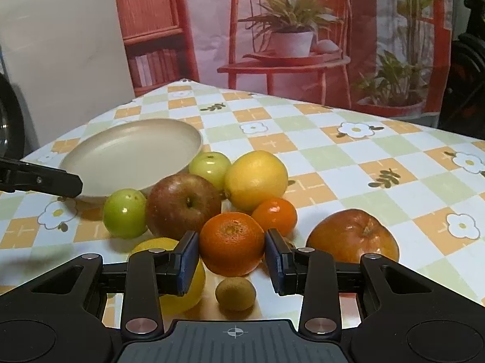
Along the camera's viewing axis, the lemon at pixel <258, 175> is 10.8 inches out.
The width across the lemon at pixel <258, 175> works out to 2.4 inches.
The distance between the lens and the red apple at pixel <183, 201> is 9.5 inches.
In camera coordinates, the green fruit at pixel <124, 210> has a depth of 10.2 inches.
